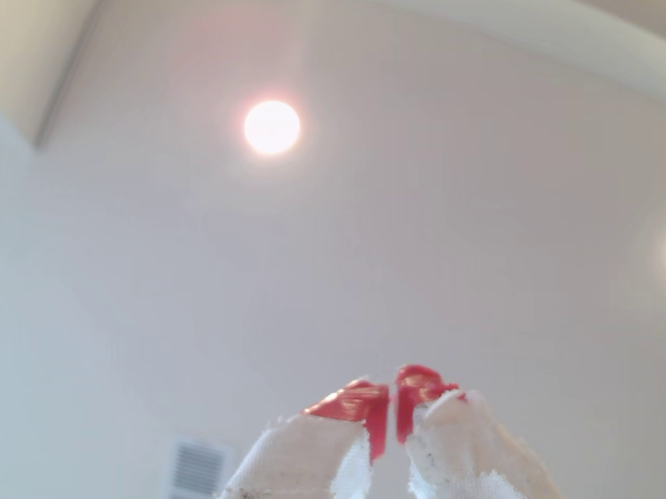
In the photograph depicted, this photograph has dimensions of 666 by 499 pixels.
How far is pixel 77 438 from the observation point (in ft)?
3.57

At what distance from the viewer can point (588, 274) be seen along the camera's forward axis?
1140 millimetres

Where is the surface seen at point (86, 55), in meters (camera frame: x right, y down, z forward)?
(-0.467, -0.368, 1.124)

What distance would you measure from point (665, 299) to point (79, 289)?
3.616 ft

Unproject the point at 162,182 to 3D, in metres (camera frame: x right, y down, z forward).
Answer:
(-0.299, -0.118, 1.120)

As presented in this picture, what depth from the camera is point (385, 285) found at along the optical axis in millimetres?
1124

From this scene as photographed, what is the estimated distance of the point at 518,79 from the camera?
115.7 centimetres

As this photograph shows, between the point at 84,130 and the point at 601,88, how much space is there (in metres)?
0.98

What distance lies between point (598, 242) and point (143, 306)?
831 mm

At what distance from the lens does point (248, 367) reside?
3.625 feet

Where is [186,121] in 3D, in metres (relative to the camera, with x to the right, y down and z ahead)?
(-0.258, -0.226, 1.127)

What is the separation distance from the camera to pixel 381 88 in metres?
1.14

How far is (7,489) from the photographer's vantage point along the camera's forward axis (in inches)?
42.31

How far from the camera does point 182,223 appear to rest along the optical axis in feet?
3.67

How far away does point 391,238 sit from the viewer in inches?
44.46

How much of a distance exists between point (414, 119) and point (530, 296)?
1.237 ft

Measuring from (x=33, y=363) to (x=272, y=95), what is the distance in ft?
2.16

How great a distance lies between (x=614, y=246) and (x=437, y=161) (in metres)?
0.38
